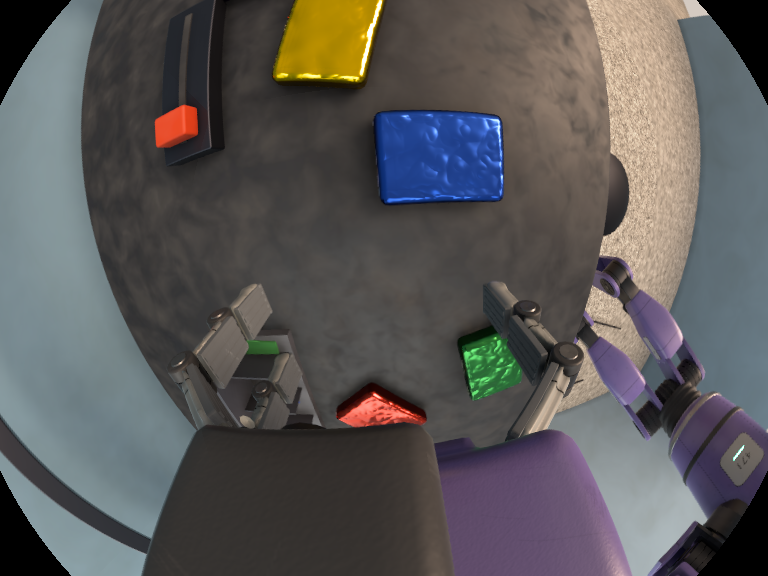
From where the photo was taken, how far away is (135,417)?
0.44m

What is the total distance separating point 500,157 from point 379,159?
10.1cm

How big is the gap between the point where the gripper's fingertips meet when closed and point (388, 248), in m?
0.10

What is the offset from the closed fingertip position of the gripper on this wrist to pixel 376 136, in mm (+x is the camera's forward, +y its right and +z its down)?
(20, -3, -134)

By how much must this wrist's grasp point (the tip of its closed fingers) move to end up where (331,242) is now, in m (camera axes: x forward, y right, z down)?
(0.079, -0.046, -0.060)

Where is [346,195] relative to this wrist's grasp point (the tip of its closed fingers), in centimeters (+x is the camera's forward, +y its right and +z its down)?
(6.1, -3.0, -9.9)

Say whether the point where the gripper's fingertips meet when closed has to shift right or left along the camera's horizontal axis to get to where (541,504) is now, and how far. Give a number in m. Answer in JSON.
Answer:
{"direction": "right", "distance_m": 0.026}

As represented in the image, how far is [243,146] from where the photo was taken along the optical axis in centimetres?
18.5

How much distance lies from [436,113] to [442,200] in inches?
2.85

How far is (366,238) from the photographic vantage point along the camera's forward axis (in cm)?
23.3

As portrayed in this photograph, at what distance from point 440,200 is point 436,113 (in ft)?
0.24

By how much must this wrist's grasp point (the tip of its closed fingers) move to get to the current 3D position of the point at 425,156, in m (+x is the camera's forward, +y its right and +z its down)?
(0.026, 0.035, -0.119)

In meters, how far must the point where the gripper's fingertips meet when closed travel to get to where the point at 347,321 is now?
0.12

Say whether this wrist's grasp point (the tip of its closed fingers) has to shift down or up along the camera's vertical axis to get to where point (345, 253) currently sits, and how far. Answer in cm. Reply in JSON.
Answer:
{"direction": "up", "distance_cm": 5.0}

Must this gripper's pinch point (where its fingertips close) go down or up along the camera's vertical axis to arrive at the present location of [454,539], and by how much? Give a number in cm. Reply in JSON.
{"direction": "down", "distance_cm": 1.8}

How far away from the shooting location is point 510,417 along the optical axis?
0.38 meters

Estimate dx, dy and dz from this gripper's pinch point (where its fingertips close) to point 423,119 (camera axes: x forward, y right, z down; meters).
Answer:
(0.012, 0.033, -0.146)

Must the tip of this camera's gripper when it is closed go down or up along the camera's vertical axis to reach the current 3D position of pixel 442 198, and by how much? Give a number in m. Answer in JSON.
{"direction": "up", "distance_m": 0.090}

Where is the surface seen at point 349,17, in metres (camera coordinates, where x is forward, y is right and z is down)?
(0.120, -0.027, -0.215)

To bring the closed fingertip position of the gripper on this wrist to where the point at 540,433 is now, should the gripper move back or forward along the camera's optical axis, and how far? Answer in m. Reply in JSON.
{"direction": "back", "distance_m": 0.117}
